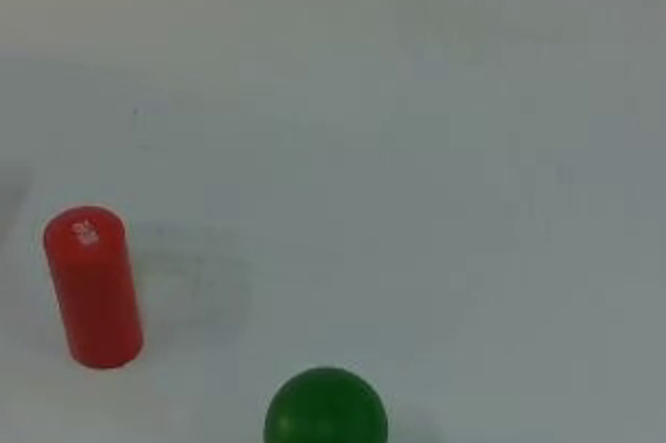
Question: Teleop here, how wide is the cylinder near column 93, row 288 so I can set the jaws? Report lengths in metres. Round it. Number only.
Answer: 0.03

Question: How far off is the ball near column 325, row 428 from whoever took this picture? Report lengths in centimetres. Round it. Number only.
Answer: 45

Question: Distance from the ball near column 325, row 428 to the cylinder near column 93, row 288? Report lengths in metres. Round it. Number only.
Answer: 0.10

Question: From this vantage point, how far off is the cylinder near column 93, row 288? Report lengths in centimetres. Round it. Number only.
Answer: 48

